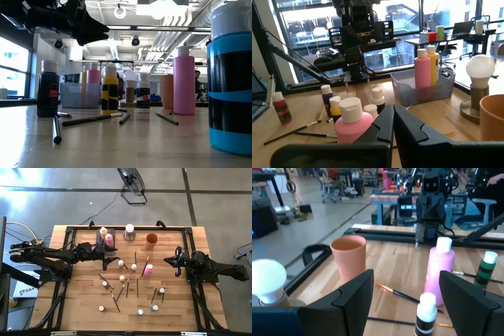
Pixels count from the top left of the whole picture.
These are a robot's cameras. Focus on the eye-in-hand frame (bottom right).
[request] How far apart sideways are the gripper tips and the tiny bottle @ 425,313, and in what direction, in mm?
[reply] 41 millimetres right to line up with the tiny bottle @ 425,313.
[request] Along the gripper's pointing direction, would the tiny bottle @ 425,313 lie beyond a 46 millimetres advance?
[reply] Yep.
